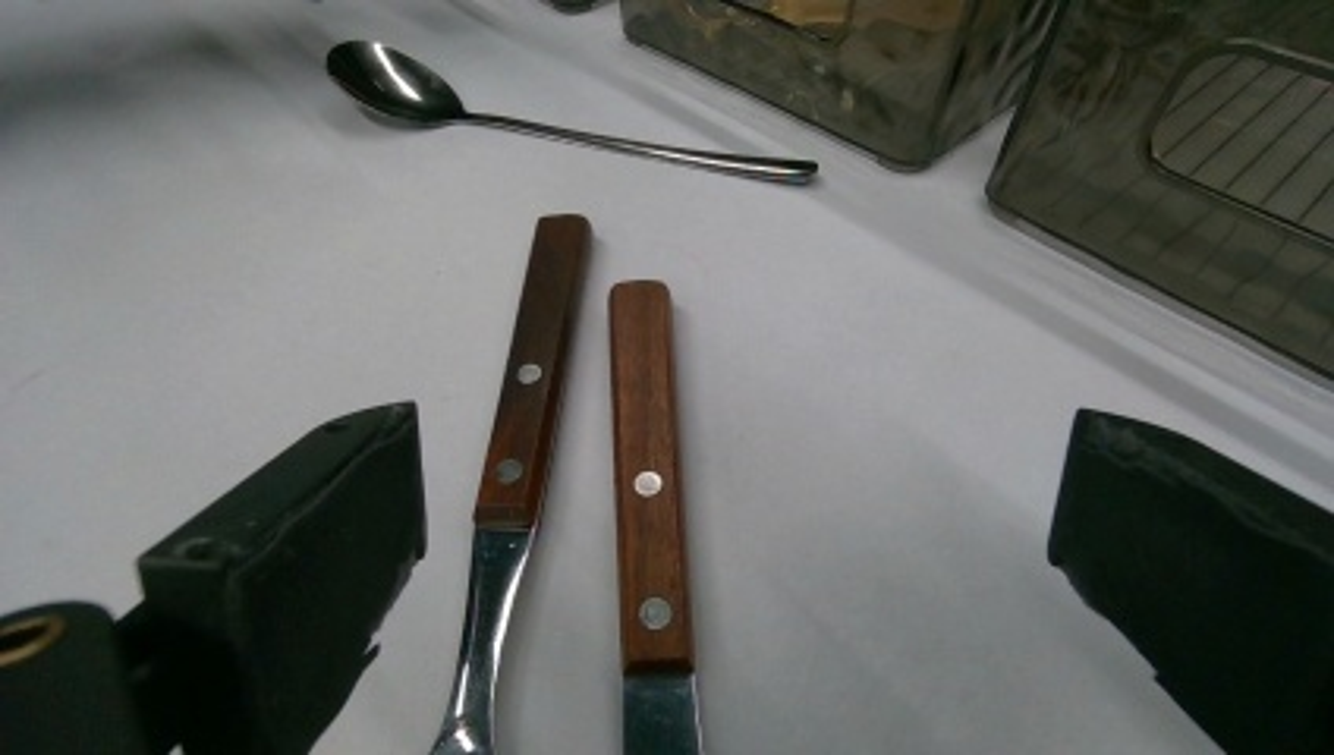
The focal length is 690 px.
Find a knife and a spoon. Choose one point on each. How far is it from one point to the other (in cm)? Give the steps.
Knife: pixel (508, 514), depth ≈ 14.0 cm
Spoon: pixel (385, 80), depth ≈ 24.8 cm
Difference in the image plane ≈ 15.3 cm
Depth difference = 24.8 - 14.0 = 10.8 cm
Distance = √(difference in the image plane² + depth difference²) = √(15.3² + 10.8²) = 18.7 cm
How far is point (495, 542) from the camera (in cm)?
13.9
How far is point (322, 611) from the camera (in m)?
0.063
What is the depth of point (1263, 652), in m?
0.063
